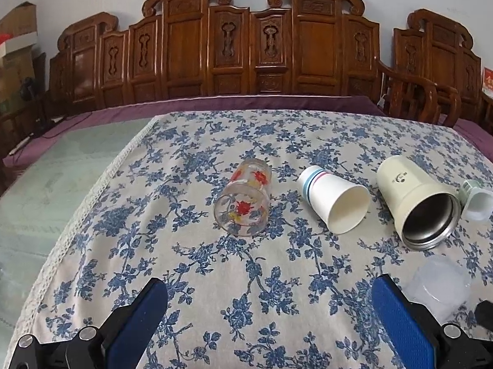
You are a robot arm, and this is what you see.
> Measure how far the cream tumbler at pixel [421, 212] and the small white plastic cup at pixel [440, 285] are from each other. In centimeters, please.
17.5 centimeters
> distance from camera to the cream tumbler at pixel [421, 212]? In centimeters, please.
31.5 centimeters
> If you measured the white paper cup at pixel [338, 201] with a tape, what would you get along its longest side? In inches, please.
4.0 inches
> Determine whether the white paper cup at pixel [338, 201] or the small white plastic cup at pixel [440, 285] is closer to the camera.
The small white plastic cup
